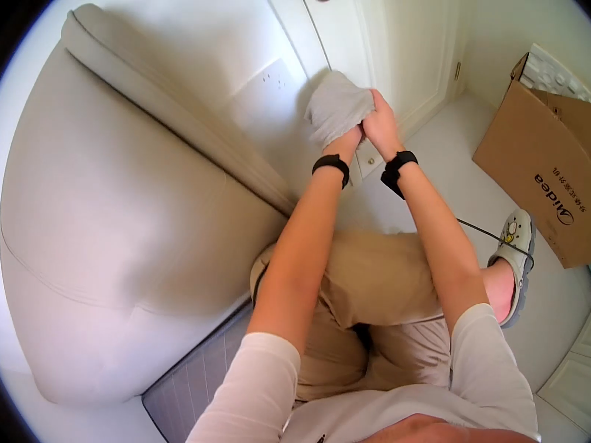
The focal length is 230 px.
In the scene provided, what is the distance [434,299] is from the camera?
32.4 cm

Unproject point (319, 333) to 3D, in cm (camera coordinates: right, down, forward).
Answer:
(4.4, 22.3, 41.2)

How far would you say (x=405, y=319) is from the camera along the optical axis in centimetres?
33.5

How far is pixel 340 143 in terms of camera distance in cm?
39.9

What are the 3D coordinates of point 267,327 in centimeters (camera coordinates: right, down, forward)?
(-3.5, 12.6, 24.8)

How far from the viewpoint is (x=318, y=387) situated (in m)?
0.39

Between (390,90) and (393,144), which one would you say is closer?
(393,144)

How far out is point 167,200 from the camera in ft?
0.77

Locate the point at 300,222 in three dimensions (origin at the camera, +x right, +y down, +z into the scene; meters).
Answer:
(0.007, 0.001, 0.327)

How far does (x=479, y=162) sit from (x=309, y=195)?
0.94 meters

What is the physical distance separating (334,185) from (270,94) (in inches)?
9.97

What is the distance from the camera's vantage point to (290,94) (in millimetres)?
462

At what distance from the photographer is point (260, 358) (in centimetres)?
20.0

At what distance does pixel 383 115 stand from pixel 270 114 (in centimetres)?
24.4

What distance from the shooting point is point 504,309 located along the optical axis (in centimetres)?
27.9

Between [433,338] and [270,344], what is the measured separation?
351 millimetres

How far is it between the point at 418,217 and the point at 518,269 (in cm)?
27.5

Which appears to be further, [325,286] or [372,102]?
[372,102]

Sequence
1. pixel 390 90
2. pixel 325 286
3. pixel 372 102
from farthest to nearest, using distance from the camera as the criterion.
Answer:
pixel 390 90 → pixel 372 102 → pixel 325 286

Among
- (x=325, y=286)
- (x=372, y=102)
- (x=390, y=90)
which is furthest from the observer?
(x=390, y=90)

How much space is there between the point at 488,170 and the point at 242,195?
105.8 cm

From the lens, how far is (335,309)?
1.116 feet
